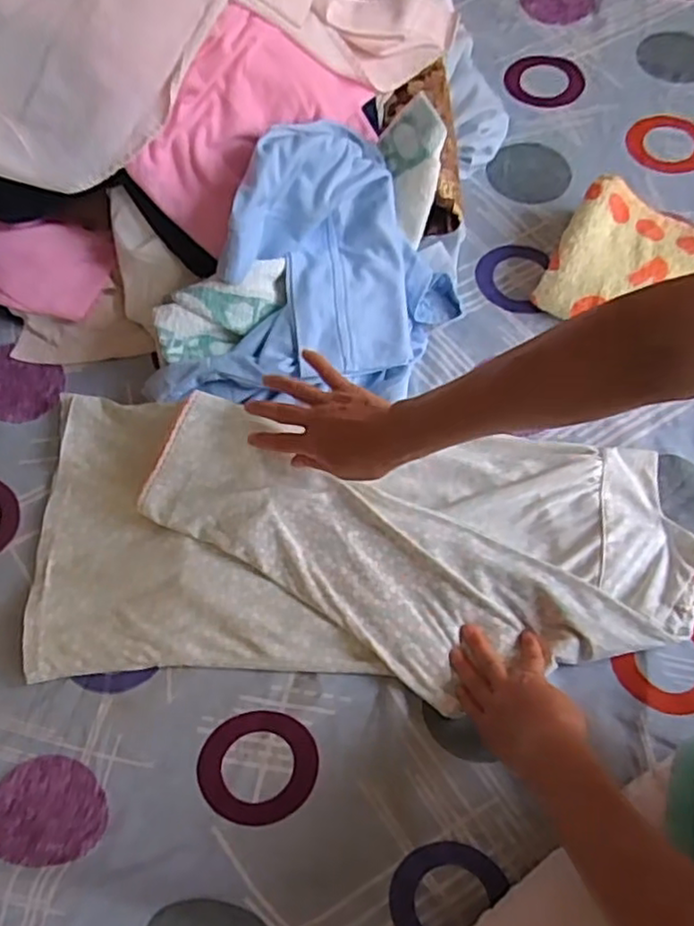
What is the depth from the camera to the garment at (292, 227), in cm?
61.9
